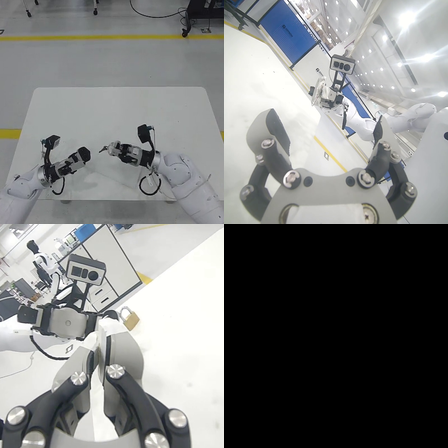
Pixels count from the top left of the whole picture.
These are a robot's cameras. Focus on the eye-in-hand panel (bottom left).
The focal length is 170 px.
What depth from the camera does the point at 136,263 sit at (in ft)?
10.082

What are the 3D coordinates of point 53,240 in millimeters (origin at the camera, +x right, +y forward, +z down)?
(-2045, 5632, -3422)

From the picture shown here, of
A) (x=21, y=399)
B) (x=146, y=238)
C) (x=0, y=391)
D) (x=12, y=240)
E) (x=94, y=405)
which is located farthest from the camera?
(x=12, y=240)

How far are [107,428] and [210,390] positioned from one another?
176 millimetres

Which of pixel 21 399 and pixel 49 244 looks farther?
pixel 49 244

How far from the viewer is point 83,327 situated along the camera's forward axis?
0.263 meters

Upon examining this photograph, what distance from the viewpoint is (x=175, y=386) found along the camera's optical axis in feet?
0.924

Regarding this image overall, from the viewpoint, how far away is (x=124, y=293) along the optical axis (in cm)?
220.4

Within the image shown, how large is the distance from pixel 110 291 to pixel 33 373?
1685mm

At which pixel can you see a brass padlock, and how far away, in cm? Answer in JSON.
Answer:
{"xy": [129, 317], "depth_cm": 45.7}

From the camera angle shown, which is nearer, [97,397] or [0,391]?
[97,397]

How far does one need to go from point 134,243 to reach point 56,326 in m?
4.508

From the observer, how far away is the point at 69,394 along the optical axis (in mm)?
79

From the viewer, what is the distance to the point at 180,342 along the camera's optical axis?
33.8 centimetres

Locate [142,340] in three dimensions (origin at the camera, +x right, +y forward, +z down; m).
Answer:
(0.073, 0.402, 0.011)

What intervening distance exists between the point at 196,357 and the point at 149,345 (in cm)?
10.4

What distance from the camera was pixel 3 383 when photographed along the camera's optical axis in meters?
2.780

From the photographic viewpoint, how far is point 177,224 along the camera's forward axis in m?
3.353
